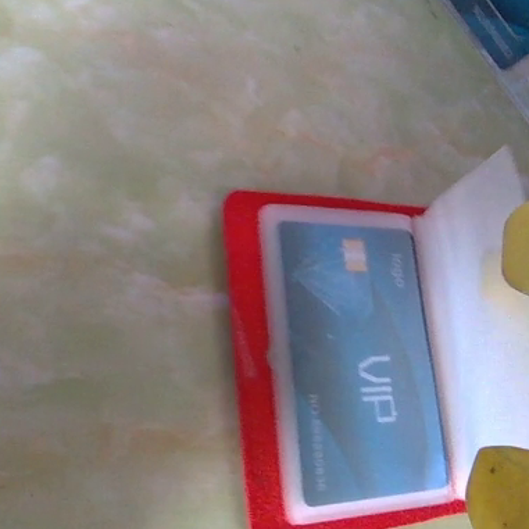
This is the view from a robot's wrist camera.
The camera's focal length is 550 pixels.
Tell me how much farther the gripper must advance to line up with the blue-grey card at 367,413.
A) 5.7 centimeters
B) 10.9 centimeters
A
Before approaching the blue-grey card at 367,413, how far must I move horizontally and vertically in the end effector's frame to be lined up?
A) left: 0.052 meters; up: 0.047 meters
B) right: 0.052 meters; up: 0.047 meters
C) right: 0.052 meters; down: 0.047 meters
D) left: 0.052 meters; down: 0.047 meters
C
